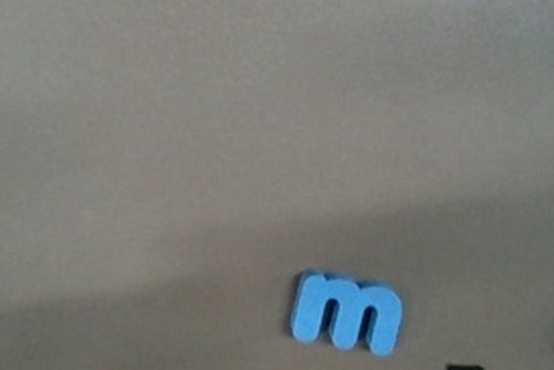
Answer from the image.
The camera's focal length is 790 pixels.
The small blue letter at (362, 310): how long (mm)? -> Roughly 37 millimetres at its longest.
